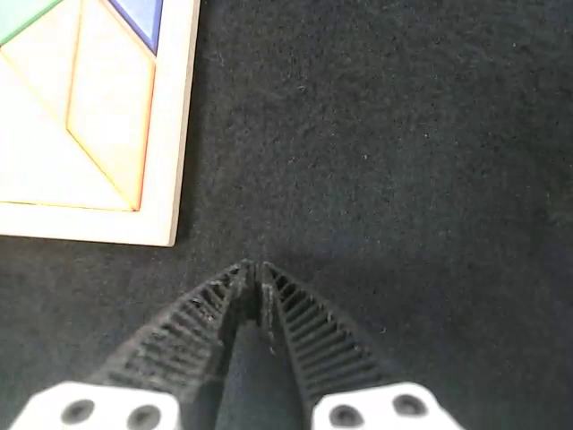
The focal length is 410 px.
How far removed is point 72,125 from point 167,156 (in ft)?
0.110

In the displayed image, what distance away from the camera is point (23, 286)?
13.9 cm

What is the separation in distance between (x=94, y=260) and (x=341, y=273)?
0.280ft

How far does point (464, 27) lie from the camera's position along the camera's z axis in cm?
14.3

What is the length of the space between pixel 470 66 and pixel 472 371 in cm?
10.7

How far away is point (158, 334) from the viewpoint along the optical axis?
0.095m

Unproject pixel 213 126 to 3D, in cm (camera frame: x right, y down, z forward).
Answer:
(-2.4, -2.9, 14.3)

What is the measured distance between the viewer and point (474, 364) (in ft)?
0.465

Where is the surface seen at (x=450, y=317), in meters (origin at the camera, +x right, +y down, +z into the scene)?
(0.059, 0.038, 0.142)

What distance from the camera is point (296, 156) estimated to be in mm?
144

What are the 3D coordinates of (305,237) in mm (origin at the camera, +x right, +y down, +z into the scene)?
(9, 10, 142)

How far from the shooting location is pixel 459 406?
0.141m

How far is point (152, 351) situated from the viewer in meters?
0.091

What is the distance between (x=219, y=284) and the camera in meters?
0.115

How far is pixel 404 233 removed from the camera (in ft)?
0.470

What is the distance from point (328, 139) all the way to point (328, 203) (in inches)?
0.90

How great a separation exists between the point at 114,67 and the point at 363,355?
0.120 m

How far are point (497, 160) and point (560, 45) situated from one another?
0.047 metres
